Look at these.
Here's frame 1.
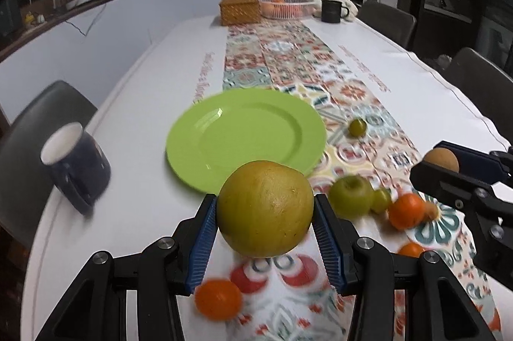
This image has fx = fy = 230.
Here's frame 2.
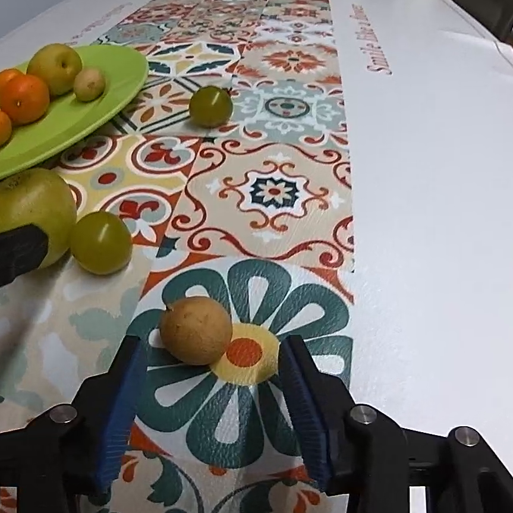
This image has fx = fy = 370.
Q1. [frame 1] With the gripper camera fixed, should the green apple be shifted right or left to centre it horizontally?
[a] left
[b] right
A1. a

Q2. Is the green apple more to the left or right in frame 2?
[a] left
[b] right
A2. a

